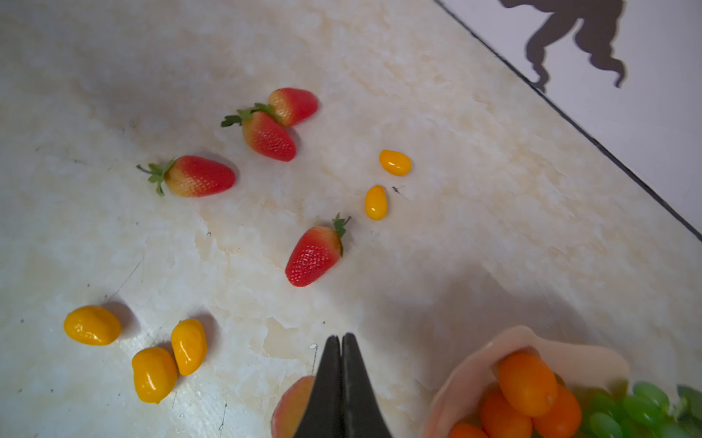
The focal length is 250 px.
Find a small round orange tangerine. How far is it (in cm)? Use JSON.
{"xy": [527, 379], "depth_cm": 19.9}
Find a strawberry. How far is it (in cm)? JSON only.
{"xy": [318, 251], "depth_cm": 22.8}
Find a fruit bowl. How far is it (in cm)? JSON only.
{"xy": [588, 365], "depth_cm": 21.4}
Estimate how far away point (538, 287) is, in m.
0.293
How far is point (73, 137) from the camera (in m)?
0.247
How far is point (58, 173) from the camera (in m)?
0.235
